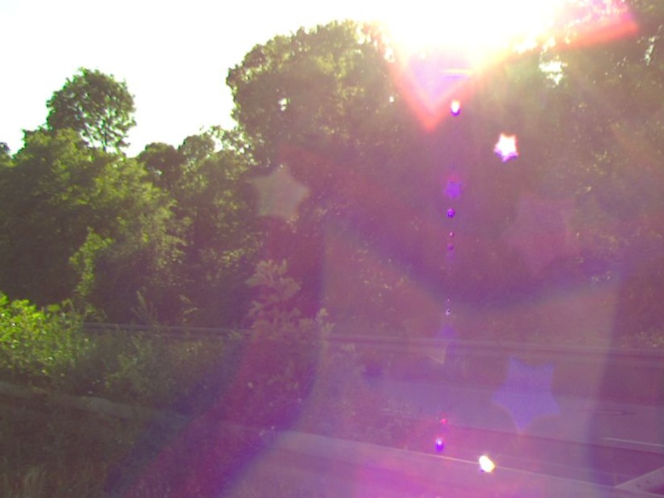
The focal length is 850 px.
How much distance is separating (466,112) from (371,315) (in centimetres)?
778

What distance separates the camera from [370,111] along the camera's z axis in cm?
2277

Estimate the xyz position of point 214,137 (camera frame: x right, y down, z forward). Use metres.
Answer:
(-9.13, -8.75, 70.38)

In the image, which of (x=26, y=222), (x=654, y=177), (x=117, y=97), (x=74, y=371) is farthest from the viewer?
(x=117, y=97)

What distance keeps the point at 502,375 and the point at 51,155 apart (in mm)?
32650

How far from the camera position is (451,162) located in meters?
18.7

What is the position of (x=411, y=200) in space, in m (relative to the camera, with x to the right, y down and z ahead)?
(1.93, -1.11, 19.95)

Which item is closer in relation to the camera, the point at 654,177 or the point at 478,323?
the point at 478,323

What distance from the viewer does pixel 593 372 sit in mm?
13693

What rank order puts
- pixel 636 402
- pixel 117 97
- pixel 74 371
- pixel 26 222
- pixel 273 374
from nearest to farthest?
pixel 74 371 < pixel 636 402 < pixel 273 374 < pixel 26 222 < pixel 117 97

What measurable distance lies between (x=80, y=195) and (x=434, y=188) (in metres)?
26.9

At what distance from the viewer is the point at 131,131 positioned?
232 feet

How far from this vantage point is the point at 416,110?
18819 mm

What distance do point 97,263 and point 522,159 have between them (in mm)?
19764

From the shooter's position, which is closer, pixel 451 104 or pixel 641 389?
pixel 641 389

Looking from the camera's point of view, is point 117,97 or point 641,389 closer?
point 641,389

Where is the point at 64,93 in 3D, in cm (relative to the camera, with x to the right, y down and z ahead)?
(-1895, -1084, 6453)

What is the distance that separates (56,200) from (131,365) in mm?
38346

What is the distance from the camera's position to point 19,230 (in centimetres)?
4137

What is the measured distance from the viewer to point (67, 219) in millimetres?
41019

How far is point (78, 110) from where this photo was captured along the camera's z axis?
69.0 metres

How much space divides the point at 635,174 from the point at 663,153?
9.35 meters

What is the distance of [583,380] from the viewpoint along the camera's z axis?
13.8 metres
